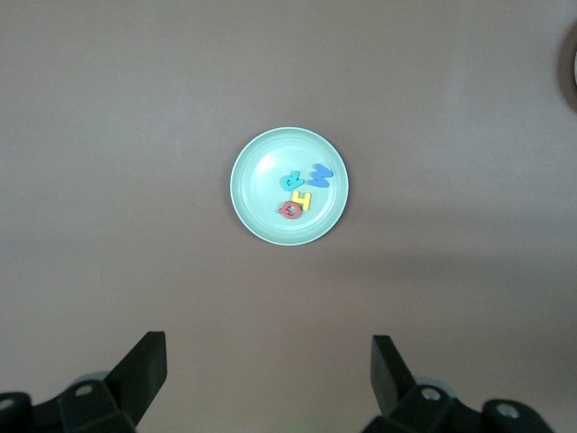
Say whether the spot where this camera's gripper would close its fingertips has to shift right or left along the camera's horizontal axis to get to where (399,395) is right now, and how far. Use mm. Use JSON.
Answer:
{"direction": "right", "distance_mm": 46}

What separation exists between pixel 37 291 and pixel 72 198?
191mm

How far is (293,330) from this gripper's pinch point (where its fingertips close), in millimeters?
509

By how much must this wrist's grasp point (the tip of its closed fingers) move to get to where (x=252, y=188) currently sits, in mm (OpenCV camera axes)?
(-56, -117, 445)

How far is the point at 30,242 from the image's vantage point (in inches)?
24.74

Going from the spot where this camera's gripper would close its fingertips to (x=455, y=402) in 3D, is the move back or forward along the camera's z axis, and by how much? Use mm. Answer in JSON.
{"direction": "back", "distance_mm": 59}

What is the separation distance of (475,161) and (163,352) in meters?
0.613

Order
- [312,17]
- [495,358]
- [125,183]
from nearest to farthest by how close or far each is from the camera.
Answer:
[312,17] → [125,183] → [495,358]

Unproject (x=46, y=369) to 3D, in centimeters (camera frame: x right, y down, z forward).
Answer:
(-47.0, 28.6, 66.4)

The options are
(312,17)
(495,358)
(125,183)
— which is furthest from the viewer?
(495,358)

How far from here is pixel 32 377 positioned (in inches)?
26.25

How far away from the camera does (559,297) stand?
64.5cm

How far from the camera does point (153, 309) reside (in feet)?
2.124

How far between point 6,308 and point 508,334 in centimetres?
94.3

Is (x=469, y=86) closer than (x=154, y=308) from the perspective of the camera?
Yes

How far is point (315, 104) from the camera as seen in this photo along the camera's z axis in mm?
592

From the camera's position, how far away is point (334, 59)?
0.582m

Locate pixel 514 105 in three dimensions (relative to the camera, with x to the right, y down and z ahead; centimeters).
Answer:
(38.2, -19.6, 59.2)

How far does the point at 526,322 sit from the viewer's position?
65.1cm

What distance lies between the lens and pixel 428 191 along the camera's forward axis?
0.614 meters

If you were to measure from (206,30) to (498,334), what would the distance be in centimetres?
75.5

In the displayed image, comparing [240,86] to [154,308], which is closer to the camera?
[240,86]

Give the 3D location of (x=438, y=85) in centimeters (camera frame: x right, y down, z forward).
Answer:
(24.9, -22.9, 58.8)

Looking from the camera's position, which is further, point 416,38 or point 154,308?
point 154,308

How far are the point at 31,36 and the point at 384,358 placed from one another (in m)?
0.739

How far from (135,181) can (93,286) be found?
0.213m

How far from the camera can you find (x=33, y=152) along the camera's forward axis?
1.984ft
